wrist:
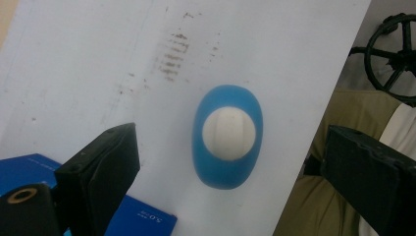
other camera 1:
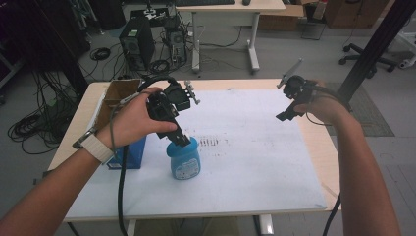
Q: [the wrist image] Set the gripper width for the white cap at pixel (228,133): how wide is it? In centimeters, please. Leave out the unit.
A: 3.2
